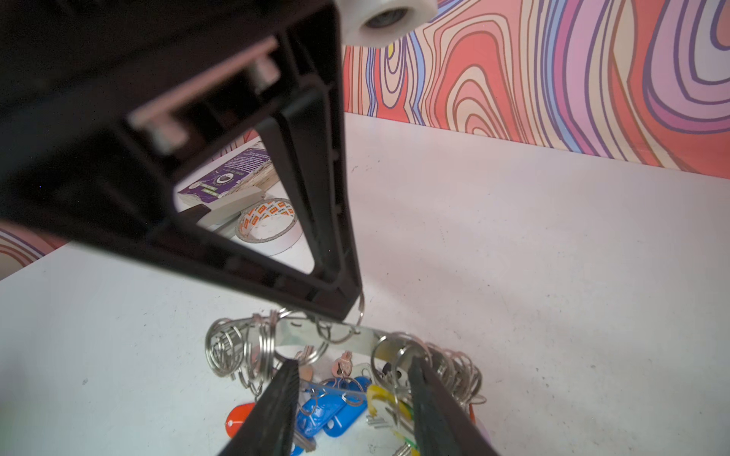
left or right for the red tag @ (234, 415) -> I'd say left.
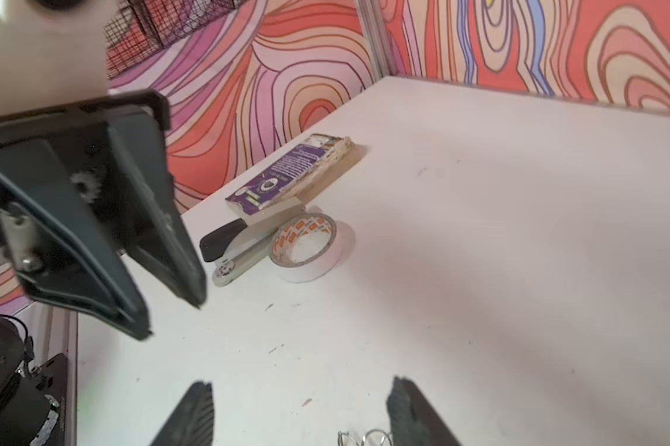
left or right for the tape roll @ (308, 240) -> I'd say right.
